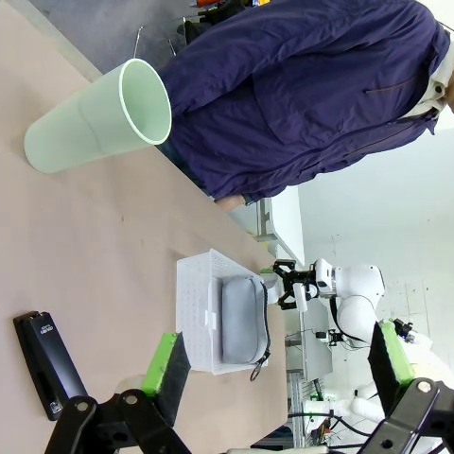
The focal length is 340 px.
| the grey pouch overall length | 19 cm |
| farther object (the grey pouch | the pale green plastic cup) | the grey pouch |
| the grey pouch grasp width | 10 cm |
